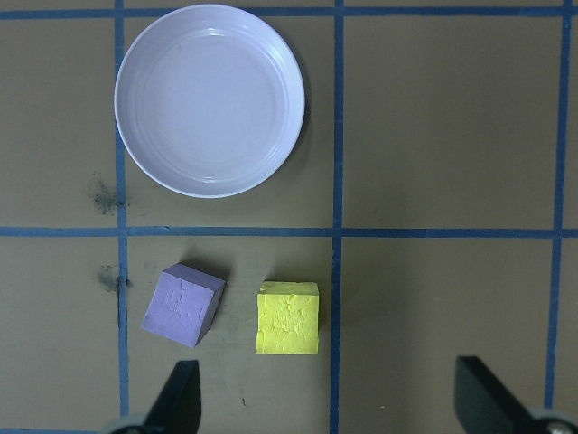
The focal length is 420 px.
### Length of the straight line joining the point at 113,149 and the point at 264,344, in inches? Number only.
10.6

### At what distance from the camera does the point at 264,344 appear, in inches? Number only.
16.2

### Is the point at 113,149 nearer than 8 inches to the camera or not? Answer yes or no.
no

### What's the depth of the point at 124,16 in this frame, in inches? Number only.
18.0

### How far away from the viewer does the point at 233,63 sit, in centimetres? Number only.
45.3

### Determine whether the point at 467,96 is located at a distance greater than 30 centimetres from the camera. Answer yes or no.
yes

